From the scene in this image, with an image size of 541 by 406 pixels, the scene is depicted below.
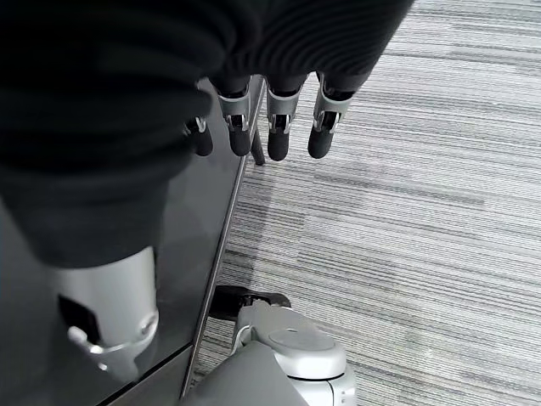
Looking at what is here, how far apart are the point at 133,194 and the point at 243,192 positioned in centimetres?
53.1

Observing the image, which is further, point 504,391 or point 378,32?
point 504,391

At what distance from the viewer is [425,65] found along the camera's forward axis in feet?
1.99

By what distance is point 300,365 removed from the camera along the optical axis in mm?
188

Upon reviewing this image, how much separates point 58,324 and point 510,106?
767 millimetres

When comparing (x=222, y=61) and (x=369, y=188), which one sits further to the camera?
(x=369, y=188)

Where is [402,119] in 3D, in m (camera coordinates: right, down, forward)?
(0.274, -0.173, 0.583)

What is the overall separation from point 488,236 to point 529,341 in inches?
7.15

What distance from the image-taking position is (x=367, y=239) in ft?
1.74

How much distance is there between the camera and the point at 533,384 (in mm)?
433

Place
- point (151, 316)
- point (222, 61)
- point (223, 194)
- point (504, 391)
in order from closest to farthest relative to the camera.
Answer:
point (222, 61) → point (151, 316) → point (223, 194) → point (504, 391)

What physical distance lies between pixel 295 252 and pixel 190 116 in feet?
1.64

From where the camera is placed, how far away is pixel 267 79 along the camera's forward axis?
0.12 meters

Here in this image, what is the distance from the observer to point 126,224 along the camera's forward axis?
0.07 m

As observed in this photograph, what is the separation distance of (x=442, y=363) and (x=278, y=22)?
1.922 ft

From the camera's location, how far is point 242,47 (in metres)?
0.06

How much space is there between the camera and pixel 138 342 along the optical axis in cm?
9.0

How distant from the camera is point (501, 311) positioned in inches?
18.40

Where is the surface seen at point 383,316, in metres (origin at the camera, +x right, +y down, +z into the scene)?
(0.205, 0.207, 0.491)

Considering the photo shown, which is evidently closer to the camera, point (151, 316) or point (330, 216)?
point (151, 316)

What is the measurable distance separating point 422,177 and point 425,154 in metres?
0.05

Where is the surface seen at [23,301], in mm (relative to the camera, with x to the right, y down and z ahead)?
(-119, 47, 122)

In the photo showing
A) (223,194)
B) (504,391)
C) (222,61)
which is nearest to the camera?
(222,61)
